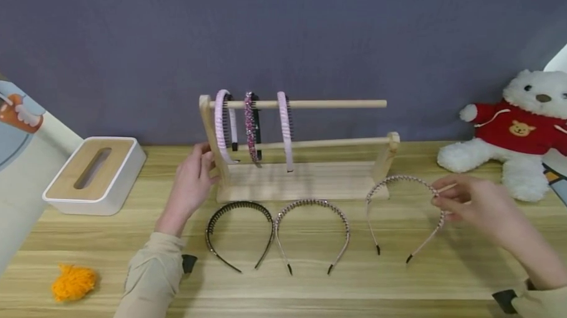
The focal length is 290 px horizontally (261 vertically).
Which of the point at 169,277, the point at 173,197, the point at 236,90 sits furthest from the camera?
the point at 236,90

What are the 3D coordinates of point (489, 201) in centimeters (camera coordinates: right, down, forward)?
(25.4, 5.9, 37.1)

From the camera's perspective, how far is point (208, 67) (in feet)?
1.538

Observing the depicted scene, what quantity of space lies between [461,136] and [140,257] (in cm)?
68.8

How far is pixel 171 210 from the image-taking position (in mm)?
410

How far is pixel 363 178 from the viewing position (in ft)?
1.972

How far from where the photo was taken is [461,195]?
0.446m

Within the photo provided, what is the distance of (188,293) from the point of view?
45.5 cm

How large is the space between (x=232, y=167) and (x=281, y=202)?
144 mm

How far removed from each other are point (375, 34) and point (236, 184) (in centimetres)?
38.6

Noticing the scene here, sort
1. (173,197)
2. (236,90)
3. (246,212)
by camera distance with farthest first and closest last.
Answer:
(246,212)
(236,90)
(173,197)

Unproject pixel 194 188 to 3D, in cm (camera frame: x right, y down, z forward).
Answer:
(-13.4, 5.0, 43.4)

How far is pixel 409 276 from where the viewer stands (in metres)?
0.475

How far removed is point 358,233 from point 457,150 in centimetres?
28.4

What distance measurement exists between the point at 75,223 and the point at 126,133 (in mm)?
225

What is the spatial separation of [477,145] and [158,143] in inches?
26.98

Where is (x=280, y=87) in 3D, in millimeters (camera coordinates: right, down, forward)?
(-6, -137, 493)

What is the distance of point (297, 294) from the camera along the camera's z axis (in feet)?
1.498

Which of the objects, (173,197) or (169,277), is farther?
(173,197)

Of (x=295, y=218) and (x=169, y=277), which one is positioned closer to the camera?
(x=169, y=277)

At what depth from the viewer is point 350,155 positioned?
65.1 centimetres

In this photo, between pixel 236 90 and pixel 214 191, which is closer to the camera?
pixel 236 90

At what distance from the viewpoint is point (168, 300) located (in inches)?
15.24
